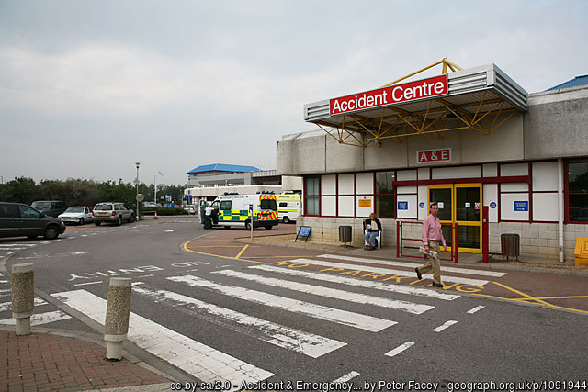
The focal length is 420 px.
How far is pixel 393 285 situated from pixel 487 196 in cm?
684

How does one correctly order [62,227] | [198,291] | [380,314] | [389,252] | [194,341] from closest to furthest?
[194,341] < [380,314] < [198,291] < [389,252] < [62,227]

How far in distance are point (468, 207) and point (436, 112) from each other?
3.52 metres

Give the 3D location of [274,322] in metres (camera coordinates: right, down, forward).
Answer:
(-0.31, 1.96, 6.46)

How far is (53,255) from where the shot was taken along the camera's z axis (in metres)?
14.9

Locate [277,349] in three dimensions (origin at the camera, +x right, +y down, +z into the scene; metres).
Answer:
(-0.20, 1.95, 5.31)

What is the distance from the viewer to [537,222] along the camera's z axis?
13.1m

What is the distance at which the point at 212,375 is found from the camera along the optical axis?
454 centimetres

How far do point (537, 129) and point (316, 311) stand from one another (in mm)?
9685

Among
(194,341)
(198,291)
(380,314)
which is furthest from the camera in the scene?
(198,291)

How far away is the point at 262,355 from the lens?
5094 millimetres

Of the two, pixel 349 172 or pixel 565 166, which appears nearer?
pixel 565 166

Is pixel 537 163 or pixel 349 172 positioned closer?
pixel 537 163

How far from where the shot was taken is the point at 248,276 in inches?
407

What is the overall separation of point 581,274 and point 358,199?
28.8 ft

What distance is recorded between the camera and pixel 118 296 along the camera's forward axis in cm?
473

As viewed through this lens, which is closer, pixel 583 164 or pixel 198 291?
pixel 198 291

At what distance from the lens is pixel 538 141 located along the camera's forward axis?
12.5 meters

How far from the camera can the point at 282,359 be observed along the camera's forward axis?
497 centimetres

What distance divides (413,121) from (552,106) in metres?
4.16

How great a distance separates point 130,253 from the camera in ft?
50.0

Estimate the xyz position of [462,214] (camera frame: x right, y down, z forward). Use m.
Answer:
(5.87, 0.64, 14.55)

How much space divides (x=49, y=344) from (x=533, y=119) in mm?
13377
